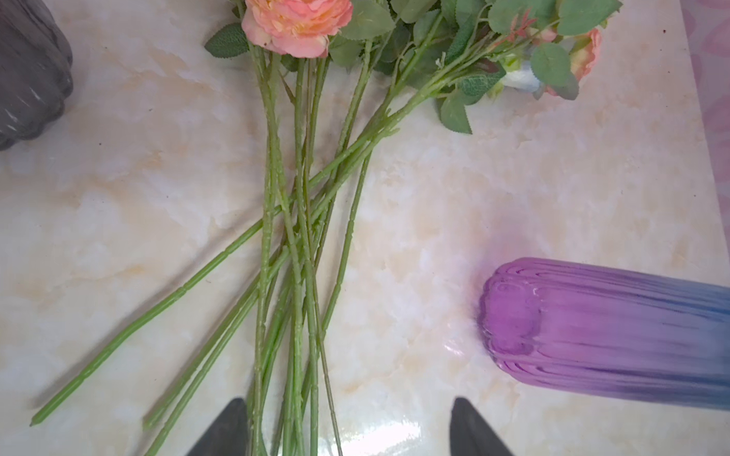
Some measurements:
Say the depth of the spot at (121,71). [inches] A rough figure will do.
9

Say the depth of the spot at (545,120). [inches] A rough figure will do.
16

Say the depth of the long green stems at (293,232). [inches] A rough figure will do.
10

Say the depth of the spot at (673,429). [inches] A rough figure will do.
17

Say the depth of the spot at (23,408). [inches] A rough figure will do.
8

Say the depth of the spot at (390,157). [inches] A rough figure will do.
13

